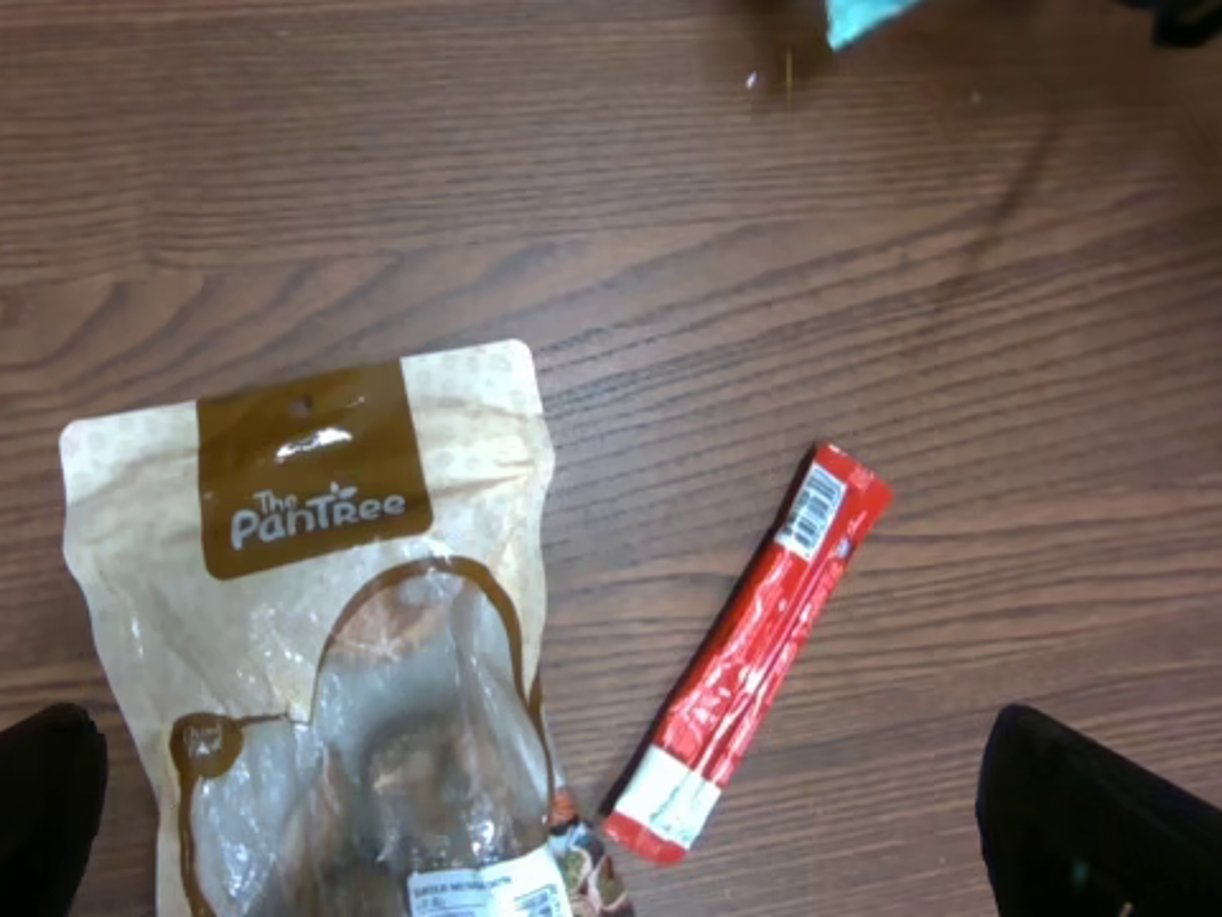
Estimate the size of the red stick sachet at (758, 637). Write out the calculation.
Physical span ~ 15.7 cm
Endpoints: (635, 852), (857, 465)
Span in the image = sqrt((857 - 635)**2 + (852 - 465)**2) = 446 px
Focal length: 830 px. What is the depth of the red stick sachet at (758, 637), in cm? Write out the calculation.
Depth = focal length * physical span / span in the image = 830 * 15.7 / 446 = 29.2 cm
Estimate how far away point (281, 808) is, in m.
0.256
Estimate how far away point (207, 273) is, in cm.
28.1
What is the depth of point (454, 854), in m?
0.253
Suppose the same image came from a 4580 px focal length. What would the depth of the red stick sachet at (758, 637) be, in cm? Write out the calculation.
Depth = focal length * physical span / span in the image = 4580 * 15.7 / 446 = 161.2 cm
